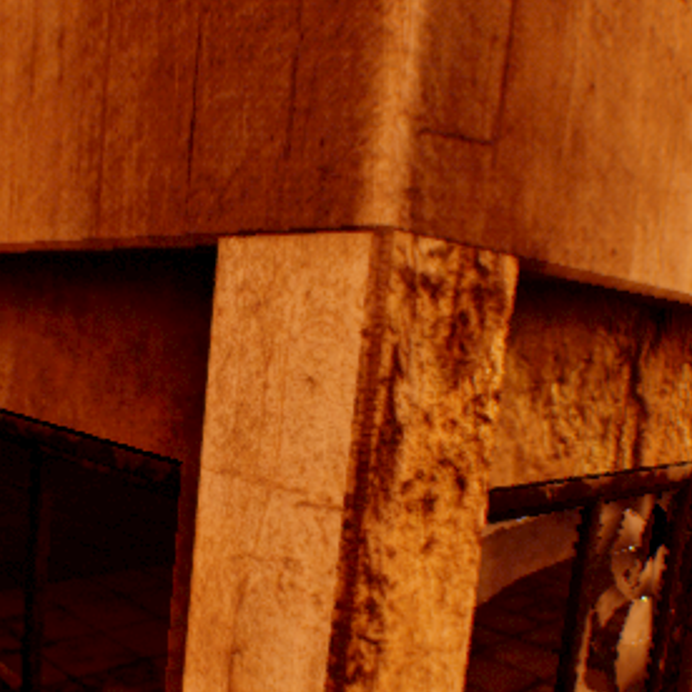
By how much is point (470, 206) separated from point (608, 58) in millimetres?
426

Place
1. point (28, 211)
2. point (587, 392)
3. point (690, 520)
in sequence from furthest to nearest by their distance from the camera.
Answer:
1. point (690, 520)
2. point (587, 392)
3. point (28, 211)

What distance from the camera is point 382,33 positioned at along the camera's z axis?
1.02m

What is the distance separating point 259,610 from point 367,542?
20 centimetres

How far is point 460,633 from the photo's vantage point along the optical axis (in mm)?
1235

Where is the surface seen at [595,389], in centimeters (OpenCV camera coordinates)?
(50, 10, 178)

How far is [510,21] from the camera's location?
46.0 inches

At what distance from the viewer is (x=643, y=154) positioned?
152cm

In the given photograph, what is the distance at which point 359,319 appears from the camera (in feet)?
3.36

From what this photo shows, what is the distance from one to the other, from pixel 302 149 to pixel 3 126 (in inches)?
34.8

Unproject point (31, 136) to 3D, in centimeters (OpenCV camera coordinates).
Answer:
(-63, -41, 157)

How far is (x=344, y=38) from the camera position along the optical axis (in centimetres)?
106

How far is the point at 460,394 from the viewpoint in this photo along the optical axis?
46.1 inches

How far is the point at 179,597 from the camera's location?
55.8 inches

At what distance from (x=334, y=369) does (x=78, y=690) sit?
4.28 meters

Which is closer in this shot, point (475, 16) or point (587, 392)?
point (475, 16)

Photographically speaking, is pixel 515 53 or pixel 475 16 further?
pixel 515 53

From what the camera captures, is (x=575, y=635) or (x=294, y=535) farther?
(x=575, y=635)

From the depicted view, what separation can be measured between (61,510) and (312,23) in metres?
8.53

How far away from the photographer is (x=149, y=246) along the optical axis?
52.1 inches

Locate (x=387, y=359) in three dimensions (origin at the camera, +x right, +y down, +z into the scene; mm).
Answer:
(45, 23, 1036)

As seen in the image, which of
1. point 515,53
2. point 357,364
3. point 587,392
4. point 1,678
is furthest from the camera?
point 1,678

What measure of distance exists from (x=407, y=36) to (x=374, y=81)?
0.06 meters
